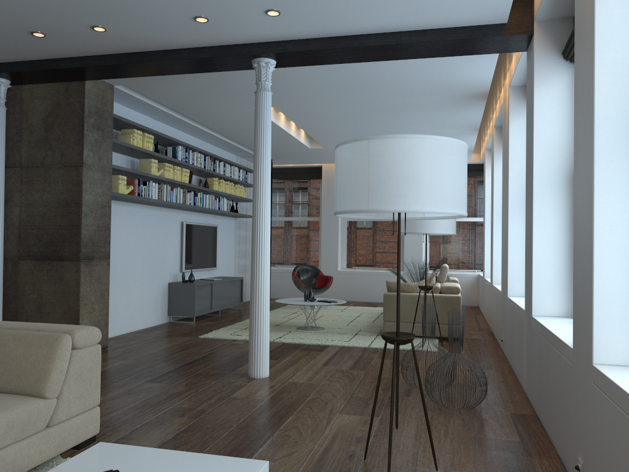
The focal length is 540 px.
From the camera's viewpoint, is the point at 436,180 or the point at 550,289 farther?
the point at 550,289

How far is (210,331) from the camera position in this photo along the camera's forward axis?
7.50 metres

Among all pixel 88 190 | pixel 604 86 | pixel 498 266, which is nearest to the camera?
pixel 604 86

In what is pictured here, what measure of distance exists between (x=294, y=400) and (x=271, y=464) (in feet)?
4.07

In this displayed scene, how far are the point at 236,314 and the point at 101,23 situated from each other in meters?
5.85

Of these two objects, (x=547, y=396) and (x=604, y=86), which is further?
(x=547, y=396)

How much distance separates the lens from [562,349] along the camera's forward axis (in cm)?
311

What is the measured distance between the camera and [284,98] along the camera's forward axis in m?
6.67

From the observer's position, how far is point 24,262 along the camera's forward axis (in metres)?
5.89

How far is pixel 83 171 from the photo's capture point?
5.74 m

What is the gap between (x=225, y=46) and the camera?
492cm

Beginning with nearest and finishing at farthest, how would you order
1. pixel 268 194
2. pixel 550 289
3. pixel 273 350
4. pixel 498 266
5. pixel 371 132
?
pixel 550 289, pixel 268 194, pixel 273 350, pixel 498 266, pixel 371 132

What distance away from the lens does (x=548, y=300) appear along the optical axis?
4.23 metres

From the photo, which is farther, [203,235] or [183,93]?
[203,235]

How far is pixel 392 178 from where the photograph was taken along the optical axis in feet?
8.43

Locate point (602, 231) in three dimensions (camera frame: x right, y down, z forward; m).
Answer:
(1.31, -0.02, 2.48)

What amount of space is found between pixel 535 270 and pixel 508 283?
181cm

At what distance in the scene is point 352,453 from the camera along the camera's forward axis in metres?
3.15

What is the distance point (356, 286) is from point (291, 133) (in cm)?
429

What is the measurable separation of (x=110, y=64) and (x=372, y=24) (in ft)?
8.33

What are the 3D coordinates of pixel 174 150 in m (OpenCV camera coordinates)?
(-2.00, -1.22, 7.80)

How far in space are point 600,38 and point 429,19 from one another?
2.02 meters

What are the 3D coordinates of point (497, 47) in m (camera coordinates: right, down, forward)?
(1.54, -1.59, 4.58)
